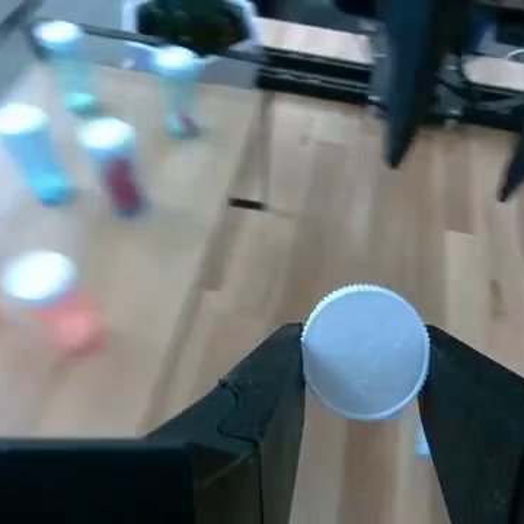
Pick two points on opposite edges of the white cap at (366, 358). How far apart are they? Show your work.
Actual size ≈ 2.7 cm
Opposite edges: (366, 286), (366, 419)
Size in the image = 419 − 286 = 133 px
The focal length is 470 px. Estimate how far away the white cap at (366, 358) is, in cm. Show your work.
Distance = focal length × actual size / size in the image = 470 × 2.7 / 133 = 9.5 cm
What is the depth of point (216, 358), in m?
0.412
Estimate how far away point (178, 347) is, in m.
0.263
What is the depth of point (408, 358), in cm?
9.5
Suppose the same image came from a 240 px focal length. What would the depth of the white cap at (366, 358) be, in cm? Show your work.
Distance = focal length × actual size / size in the image = 240 × 2.7 / 133 = 4.9 cm
